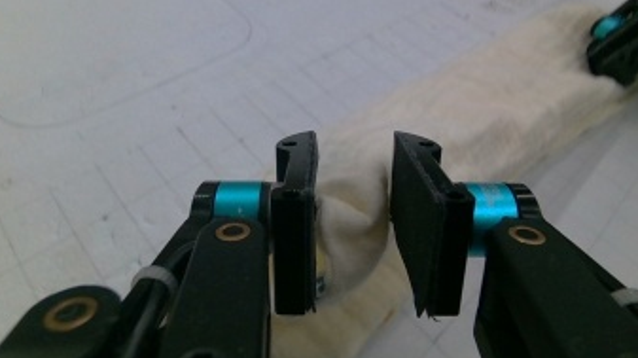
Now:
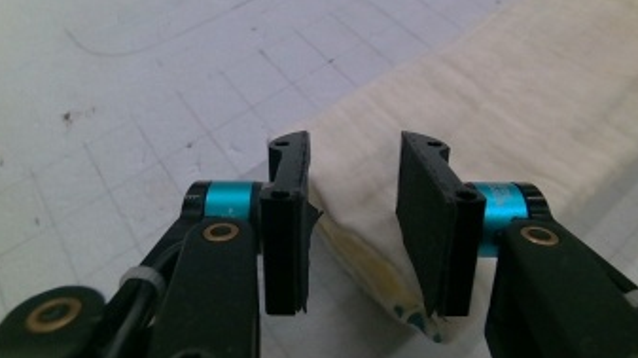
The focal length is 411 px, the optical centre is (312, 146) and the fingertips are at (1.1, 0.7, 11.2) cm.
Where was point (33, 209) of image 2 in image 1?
out of view
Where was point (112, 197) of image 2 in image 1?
[23, 270]
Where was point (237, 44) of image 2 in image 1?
[157, 121]
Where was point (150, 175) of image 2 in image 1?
[64, 247]
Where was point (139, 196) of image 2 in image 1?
[51, 267]
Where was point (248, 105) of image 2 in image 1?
[164, 180]
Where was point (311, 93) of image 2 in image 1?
[221, 170]
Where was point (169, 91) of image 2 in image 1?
[88, 165]
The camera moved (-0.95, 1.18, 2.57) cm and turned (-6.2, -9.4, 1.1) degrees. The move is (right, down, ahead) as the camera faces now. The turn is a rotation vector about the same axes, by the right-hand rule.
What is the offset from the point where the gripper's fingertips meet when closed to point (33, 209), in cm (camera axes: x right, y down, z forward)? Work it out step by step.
Match in image 1: out of view, so can't triangulate
Depth ≈ 13.5 cm
Right of the camera = (x − centre x) × depth ÷ focal length = (33 − 312) × 13.5 ÷ 411 = -9.2 cm
Down from the camera = (y − centre y) × depth ÷ focal length = (209 − 146) × 13.5 ÷ 411 = 2.1 cm
From the fingertips = (right, down, depth) − fingertips = (-9.2, 2.1, 13.5) − (1.1, 0.7, 11.2) = (-10.3, 1.4, 2.3) cm
Between the fingers? no
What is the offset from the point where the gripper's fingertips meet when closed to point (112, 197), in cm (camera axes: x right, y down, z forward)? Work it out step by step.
Match in image 1: (23, 270)
Lens distortion: small
With the camera's turn undone = (23, 270) rotated by (6.2, 9.4, -1.1) degrees = (121, 218)
Disparity in y = 218 − 197 = 21 px
Pixels from centre = 218 − 146 = 72 px
Depth = (focal length × move down − pixels from centre × move ahead) ÷ disparity = (411 × 1.18 − 72 × 2.57) ÷ 21 = (484.98 − 185.04) ÷ 21 = 299.94 ÷ 21 = 14.3 cm
Right of the camera = (x − centre x) × depth ÷ focal length = (112 − 312) × 14.3 ÷ 411 = -7.0 cm
Down from the camera = (y − centre y) × depth ÷ focal length = (197 − 146) × 14.3 ÷ 411 = 1.8 cm
From the fingertips = (right, down, depth) − fingertips = (-7.0, 1.8, 14.3) − (1.1, 0.7, 11.2) = (-8.1, 1.1, 3.1) cm
Between the fingers? no
